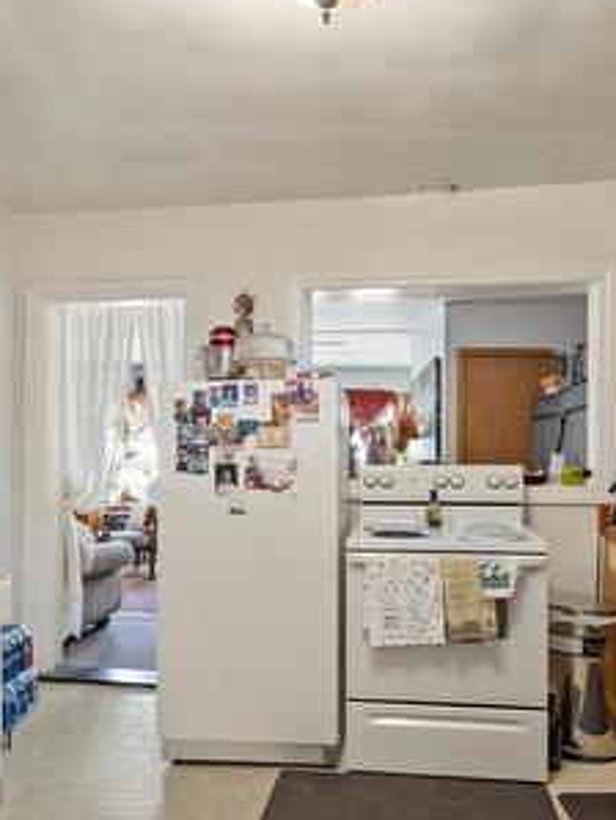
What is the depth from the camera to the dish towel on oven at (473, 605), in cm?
232.8
